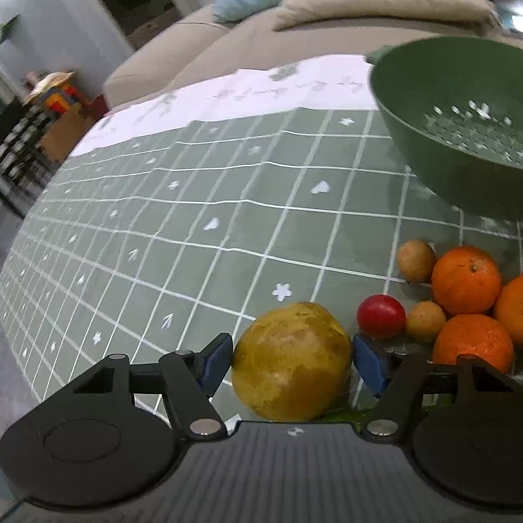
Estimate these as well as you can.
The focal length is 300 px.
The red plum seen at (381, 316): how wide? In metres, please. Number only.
0.029
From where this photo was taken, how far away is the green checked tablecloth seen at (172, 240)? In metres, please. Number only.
0.279
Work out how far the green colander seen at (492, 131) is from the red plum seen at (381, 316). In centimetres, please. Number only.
22.1
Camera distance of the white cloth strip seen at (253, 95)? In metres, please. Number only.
0.382
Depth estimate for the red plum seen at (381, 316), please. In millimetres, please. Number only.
163
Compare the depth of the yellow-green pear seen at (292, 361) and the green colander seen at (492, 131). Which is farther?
green colander
